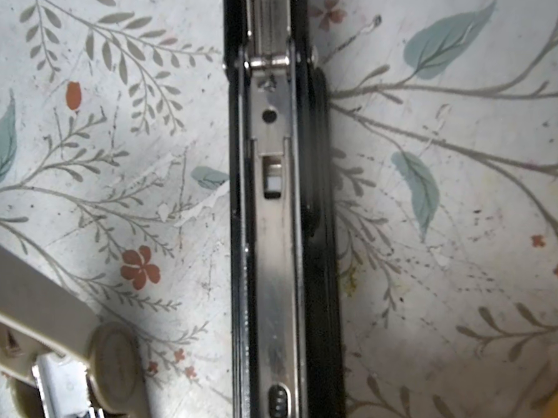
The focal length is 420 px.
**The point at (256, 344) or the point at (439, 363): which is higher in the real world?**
the point at (256, 344)

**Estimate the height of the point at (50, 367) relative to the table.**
~2.0 cm

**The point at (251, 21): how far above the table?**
~2.6 cm

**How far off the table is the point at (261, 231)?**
~3.1 cm

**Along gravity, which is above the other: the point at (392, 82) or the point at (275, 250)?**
the point at (275, 250)

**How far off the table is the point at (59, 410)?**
~1.9 cm

